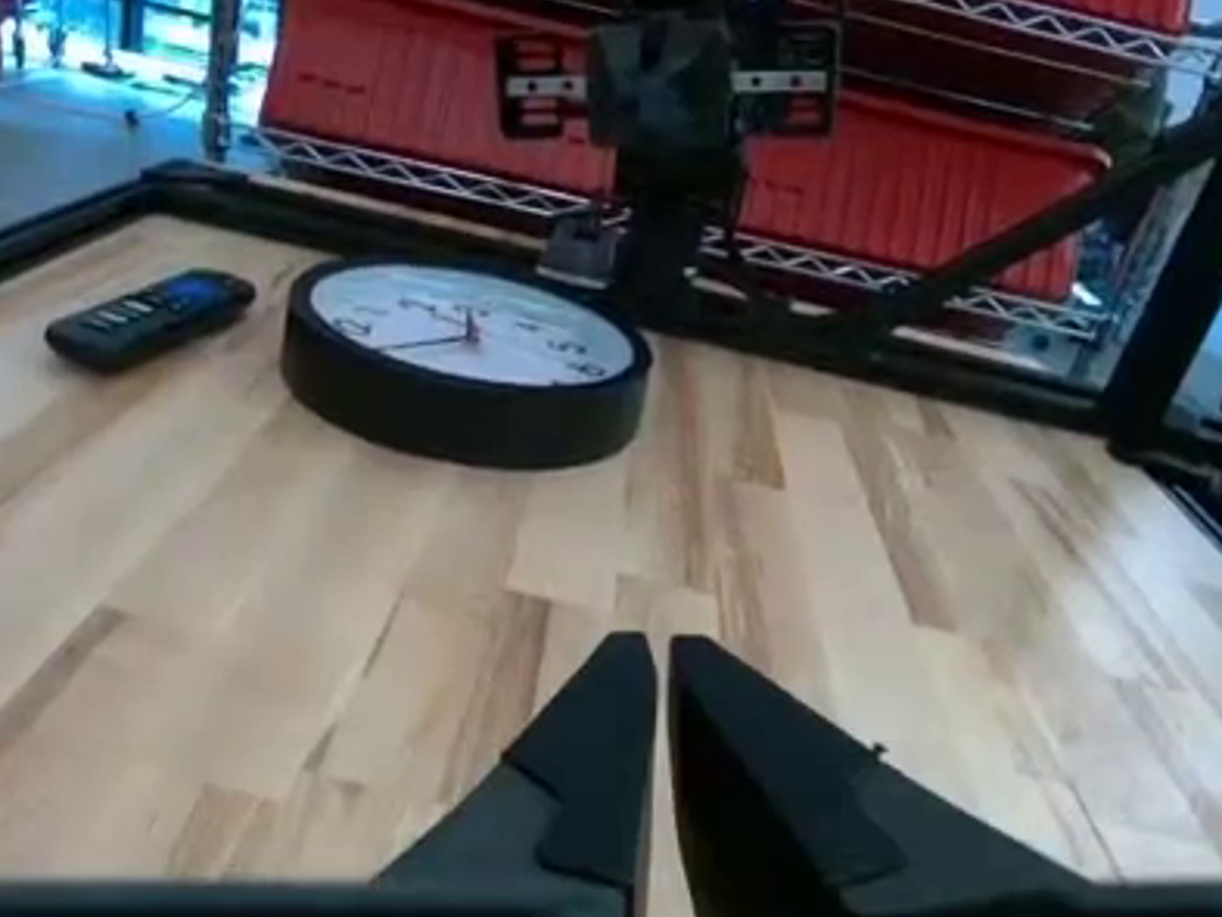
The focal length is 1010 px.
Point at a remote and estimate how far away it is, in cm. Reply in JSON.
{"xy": [181, 306], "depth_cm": 59.8}
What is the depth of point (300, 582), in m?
0.408
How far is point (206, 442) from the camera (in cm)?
50.3
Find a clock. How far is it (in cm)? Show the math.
Position in the image: (452, 362)
Edges: (284, 336), (646, 394)
Size in pixels = √((646 − 284)² + (394 − 336)²) = 367 px
Actual size ≈ 20.7 cm
Distance from the camera = focal length × actual size / size in pixels = 1010 × 20.7 / 367 = 57.0 cm
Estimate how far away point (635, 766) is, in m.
0.075
